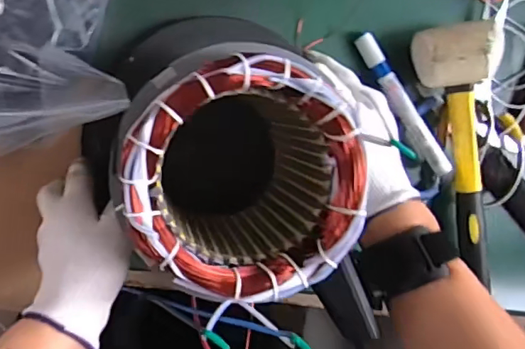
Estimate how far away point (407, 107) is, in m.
0.428
